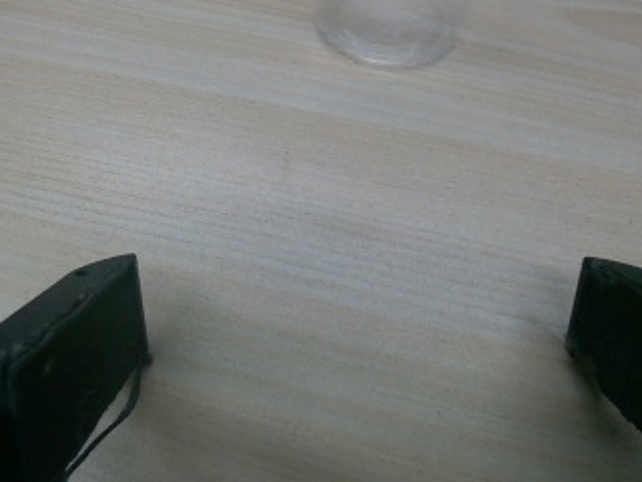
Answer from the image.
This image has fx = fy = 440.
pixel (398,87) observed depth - 0.138 meters
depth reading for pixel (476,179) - 0.122 meters
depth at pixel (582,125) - 0.132 meters
